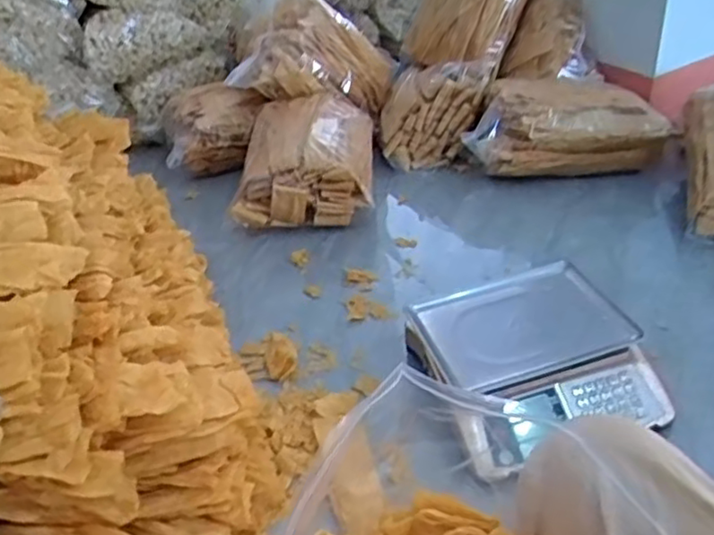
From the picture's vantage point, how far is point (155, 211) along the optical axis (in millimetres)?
1265

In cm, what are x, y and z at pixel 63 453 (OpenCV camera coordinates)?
(-33.6, 21.3, 75.1)

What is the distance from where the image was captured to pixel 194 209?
1691mm

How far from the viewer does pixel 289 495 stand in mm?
958

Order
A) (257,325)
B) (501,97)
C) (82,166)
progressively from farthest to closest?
(501,97) > (257,325) > (82,166)

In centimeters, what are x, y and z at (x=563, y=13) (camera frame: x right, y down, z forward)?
(51.6, -63.2, 163.6)

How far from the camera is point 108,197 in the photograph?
109.2 centimetres

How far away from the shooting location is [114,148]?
1264 millimetres

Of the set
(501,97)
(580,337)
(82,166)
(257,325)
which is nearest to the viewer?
(580,337)

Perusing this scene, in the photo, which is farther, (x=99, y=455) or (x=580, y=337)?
(x=580, y=337)

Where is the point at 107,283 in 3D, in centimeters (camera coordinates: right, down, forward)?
(-35.2, 2.2, 92.3)

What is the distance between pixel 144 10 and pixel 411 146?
2.972ft

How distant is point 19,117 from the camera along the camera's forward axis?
1.038m

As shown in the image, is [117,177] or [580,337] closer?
[580,337]

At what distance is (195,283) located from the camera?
1.098 m

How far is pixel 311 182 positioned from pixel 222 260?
311 mm

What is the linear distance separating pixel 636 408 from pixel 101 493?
2.502ft

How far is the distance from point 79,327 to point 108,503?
0.227m

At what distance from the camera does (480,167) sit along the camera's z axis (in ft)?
5.240

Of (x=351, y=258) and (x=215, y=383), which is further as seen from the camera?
(x=351, y=258)

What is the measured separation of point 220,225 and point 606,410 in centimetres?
106.2

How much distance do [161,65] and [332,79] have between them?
567mm

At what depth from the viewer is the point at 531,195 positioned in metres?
1.528
